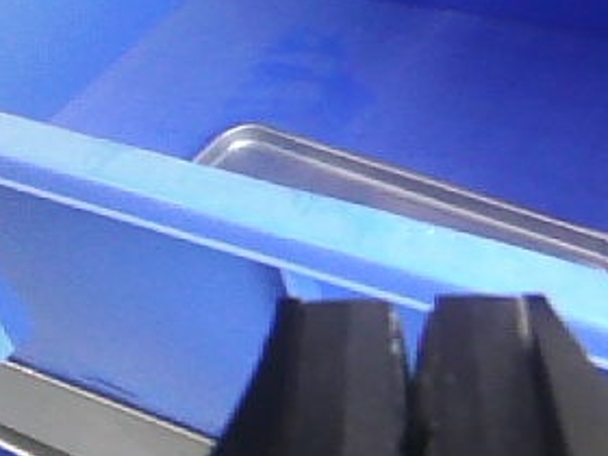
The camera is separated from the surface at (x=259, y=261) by 33 cm.
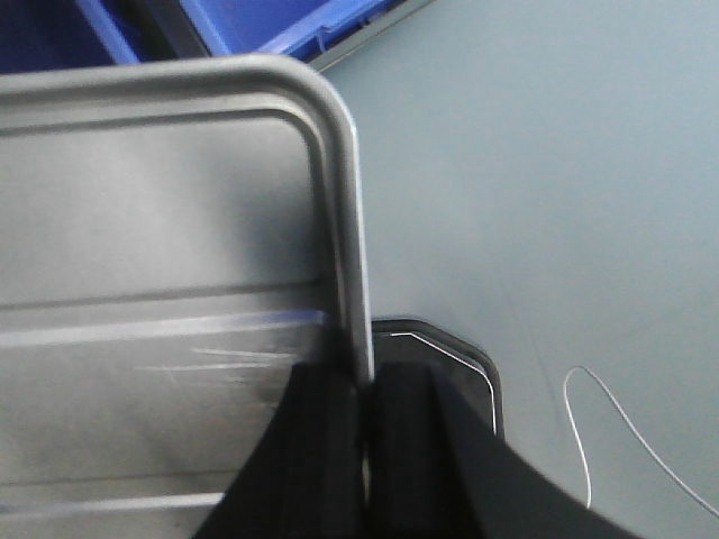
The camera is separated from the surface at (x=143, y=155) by 12 cm.
